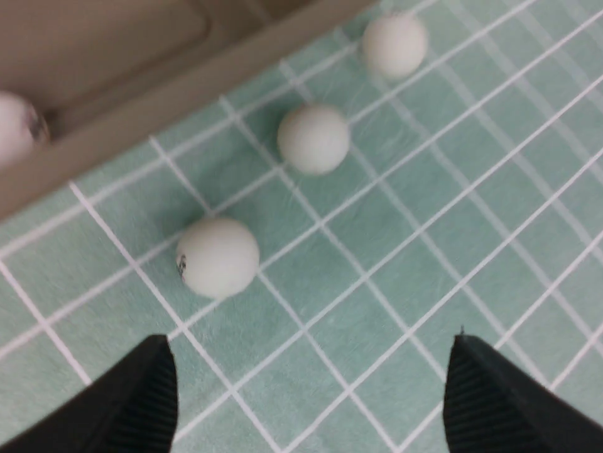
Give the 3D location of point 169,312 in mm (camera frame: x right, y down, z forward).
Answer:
(-64, 42, 277)

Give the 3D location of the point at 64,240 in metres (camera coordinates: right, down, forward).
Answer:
(-0.114, 0.007, 0.274)

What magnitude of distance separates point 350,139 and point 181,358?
0.537 feet

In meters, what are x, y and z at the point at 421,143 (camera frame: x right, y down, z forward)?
(0.076, -0.053, 0.361)

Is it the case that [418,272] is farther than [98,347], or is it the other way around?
[418,272]

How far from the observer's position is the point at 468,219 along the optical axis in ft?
1.157

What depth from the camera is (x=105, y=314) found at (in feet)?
0.878

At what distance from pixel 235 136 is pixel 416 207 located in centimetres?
11.6

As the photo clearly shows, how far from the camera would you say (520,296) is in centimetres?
34.5

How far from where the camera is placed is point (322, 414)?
28.3 cm

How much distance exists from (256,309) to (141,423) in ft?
0.653

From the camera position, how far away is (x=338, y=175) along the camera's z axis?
334mm

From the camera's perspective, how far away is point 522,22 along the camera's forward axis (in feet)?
1.407

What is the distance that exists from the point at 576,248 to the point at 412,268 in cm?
12.3

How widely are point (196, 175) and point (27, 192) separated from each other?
125 millimetres

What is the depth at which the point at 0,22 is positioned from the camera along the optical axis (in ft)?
0.982

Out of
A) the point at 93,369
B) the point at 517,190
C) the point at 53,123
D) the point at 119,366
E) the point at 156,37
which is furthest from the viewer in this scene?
the point at 517,190

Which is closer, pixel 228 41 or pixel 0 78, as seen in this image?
pixel 0 78

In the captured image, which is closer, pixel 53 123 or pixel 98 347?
pixel 98 347

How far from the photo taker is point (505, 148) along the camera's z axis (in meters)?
0.382

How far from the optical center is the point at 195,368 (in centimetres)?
27.2

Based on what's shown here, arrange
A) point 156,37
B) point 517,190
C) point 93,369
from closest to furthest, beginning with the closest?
point 93,369
point 156,37
point 517,190

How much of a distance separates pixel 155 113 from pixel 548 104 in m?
0.304
